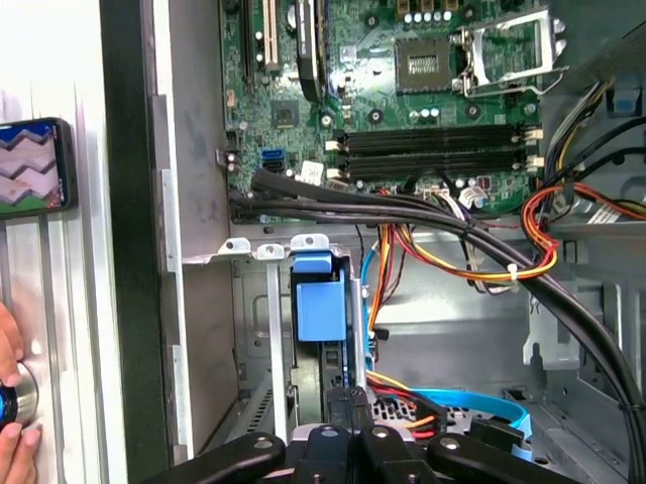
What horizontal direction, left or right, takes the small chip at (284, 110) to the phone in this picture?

Left

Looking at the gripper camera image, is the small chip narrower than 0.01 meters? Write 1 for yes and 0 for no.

0

